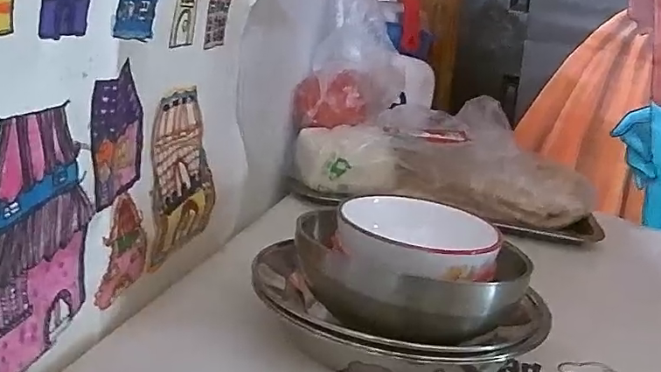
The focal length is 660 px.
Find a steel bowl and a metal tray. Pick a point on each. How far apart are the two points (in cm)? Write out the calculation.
Steel bowl: at (375, 299), depth ≈ 30.1 cm
Metal tray: at (584, 232), depth ≈ 58.6 cm
Gap across the image ≈ 25.2 cm
Depth gap = 58.6 − 30.1 = 28.5 cm
Straight-line distance = √(gap across the image² + depth gap²) = √(25.2² + 28.5²) = 38.0 cm
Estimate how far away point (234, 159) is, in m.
0.464
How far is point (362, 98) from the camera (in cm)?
61.2
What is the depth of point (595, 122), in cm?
91.2
